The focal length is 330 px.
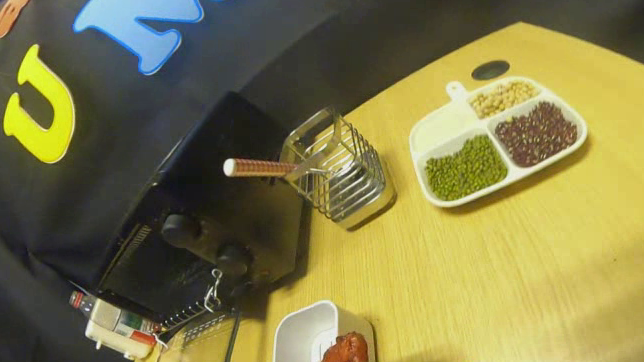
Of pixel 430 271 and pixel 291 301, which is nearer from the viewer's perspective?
pixel 430 271

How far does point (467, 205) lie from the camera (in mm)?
234

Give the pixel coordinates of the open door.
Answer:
(197,355)

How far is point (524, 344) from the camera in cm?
13.0

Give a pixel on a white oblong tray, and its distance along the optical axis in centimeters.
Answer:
(307, 340), 22.9 centimeters

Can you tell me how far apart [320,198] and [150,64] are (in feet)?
1.574

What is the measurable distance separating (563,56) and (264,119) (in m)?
0.406

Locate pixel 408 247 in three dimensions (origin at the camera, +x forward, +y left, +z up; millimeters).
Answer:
(250, -71, -61)

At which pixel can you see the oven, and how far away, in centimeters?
(212, 220), 29.1 centimeters

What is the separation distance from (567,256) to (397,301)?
131 mm

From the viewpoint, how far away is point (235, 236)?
30.4 centimetres

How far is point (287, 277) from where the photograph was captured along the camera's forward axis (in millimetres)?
357

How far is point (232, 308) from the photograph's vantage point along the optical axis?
33.3 centimetres

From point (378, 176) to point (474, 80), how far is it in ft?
0.645

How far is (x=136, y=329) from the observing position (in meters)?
0.475

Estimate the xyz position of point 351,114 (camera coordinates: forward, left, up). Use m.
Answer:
(0.534, -0.047, 0.129)

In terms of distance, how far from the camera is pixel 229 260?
30.5cm

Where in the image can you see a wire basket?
(336, 165)

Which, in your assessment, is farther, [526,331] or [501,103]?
[501,103]

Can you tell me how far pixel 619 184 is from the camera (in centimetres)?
14.6

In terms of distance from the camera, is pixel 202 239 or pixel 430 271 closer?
pixel 430 271
